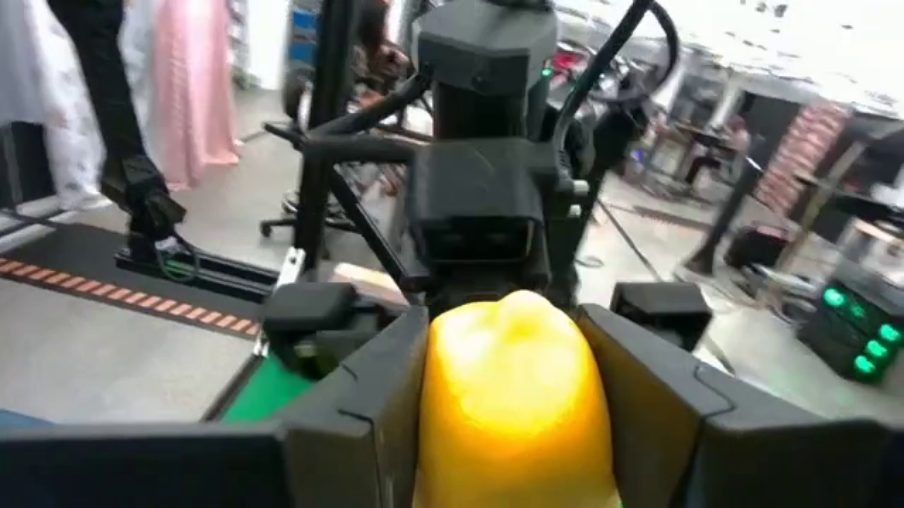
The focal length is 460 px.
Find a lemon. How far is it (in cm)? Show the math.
Location: (516, 388)
Opposite edges: (421, 399), (605, 399)
Size in the image = 605 - 421 = 184 px
Actual size ≈ 3.5 cm
Depth = focal length * actual size / size in the image = 460 * 3.5 / 184 = 8.8 cm
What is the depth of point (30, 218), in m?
2.094
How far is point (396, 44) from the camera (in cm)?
232.1
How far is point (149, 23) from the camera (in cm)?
245.5
